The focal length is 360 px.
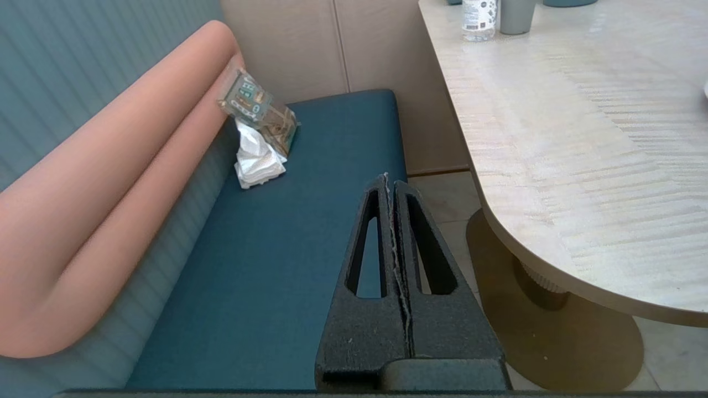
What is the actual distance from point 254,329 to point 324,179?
490 mm

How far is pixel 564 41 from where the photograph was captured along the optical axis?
2.359ft

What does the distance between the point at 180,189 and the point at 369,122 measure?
0.698m

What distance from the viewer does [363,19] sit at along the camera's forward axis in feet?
4.499

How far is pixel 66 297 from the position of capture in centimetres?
56.2

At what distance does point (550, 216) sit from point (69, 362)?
776 mm

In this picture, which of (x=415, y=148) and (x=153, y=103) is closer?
(x=153, y=103)

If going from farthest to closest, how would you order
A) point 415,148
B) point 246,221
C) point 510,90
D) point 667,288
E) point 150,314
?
point 415,148, point 246,221, point 150,314, point 510,90, point 667,288

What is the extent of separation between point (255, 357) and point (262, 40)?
1.222 m

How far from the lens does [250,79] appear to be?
3.906ft

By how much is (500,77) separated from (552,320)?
78.2 centimetres

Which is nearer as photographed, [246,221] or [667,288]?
[667,288]

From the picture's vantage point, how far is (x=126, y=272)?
2.199 feet

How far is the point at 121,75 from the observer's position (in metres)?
0.809

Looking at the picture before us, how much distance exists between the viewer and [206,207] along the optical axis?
3.392 ft

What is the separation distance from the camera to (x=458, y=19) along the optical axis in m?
0.946

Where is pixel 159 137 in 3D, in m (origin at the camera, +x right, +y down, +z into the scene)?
(-0.435, -0.146, 0.798)

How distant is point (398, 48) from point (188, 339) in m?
1.257

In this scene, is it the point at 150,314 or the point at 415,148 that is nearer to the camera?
the point at 150,314

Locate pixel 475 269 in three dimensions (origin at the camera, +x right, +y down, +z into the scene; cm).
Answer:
(41.6, 22.7, 124.0)

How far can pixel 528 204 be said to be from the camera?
0.382 meters

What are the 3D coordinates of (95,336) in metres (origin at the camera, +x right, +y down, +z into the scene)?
(-0.483, 0.248, 0.665)

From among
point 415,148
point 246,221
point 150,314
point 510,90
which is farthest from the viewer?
point 415,148
